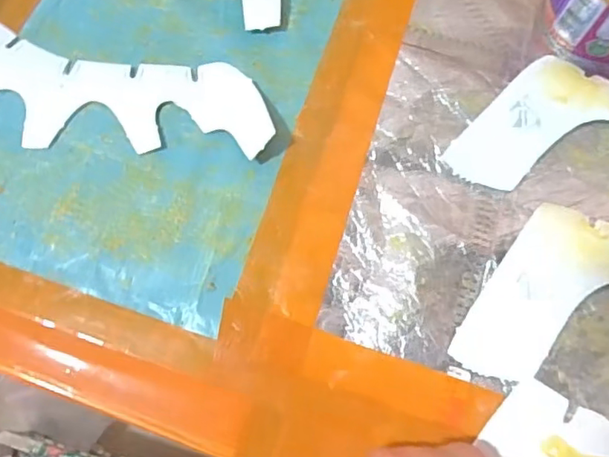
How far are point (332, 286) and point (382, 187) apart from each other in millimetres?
59

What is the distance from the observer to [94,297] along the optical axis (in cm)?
26.6

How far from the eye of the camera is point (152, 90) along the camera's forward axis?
0.300 metres

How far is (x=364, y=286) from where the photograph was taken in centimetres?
27.9

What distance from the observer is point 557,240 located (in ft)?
0.919

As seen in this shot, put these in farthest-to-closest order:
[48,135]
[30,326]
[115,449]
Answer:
[115,449] > [48,135] > [30,326]

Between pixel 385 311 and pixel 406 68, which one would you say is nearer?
pixel 385 311

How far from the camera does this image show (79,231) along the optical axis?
0.892 ft

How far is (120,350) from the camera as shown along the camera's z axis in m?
0.259

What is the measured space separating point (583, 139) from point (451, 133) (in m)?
0.070

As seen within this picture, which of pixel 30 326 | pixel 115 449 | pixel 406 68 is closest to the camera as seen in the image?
pixel 30 326

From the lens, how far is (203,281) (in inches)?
10.63

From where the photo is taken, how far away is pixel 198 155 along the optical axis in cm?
29.4

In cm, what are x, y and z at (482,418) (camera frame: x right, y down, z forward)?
(7.9, 8.4, 26.7)

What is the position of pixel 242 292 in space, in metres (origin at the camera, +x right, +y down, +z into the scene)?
(-0.030, 0.030, 0.270)

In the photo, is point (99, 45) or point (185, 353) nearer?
point (185, 353)

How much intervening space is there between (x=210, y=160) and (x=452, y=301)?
0.139 m

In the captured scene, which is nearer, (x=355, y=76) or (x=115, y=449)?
(x=355, y=76)

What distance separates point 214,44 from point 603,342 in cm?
25.0

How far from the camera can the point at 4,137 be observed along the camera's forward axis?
0.929 feet

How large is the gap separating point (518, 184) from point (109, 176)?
0.697 ft

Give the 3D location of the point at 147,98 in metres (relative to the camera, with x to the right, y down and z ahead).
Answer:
(-0.085, -0.070, 0.297)

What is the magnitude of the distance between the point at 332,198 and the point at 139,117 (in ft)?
0.363
